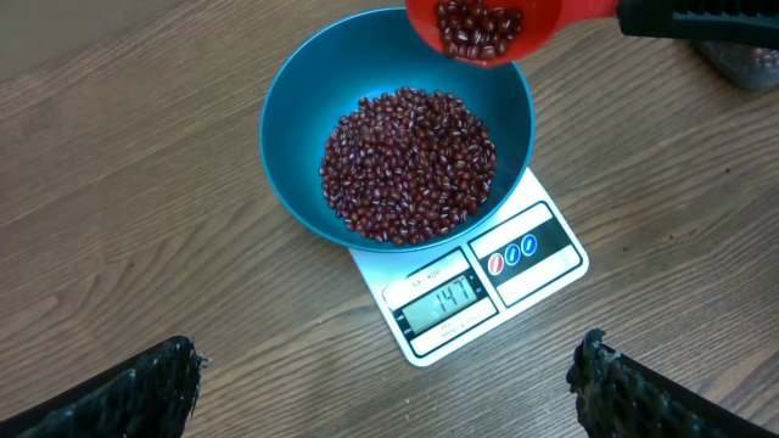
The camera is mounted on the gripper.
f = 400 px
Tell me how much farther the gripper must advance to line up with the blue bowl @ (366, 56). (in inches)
9.6 inches

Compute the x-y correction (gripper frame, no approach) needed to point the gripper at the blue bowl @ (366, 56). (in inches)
left 0.7 inches, up 2.1 inches

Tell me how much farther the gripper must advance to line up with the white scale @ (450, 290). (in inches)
6.6 inches

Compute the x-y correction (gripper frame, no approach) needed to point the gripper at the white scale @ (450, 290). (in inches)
right 1.7 inches, down 4.0 inches

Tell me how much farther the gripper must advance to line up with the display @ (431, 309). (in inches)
6.3 inches

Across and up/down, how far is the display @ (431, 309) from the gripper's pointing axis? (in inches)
right 1.2 inches, down 4.4 inches

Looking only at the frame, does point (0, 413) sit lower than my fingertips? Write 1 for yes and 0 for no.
1

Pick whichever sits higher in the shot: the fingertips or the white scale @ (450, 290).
the white scale @ (450, 290)

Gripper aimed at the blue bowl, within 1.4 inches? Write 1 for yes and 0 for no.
0

